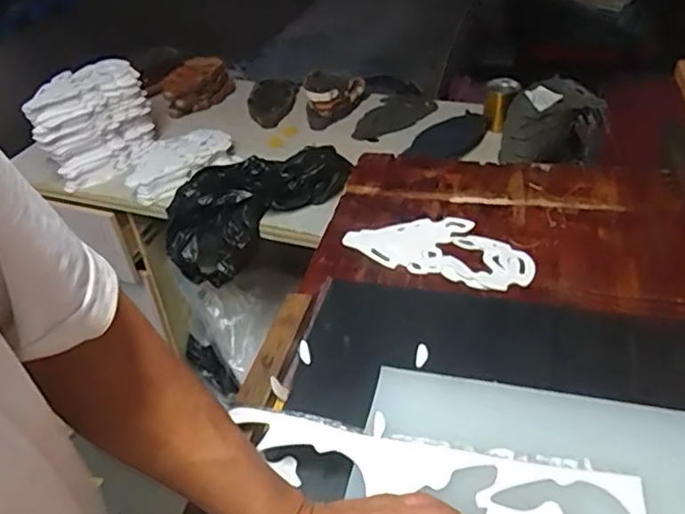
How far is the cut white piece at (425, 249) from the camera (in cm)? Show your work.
Edge pixels: (347, 232), (534, 278)
Real span ~ 25.2 cm
Span in pixels = sqrt((534 - 347)**2 + (278 - 232)**2) = 193 px
Focal length ~ 610 px
Distance from the camera = focal length * real span / span in pixels = 610 * 25.2 / 193 = 79.6 cm
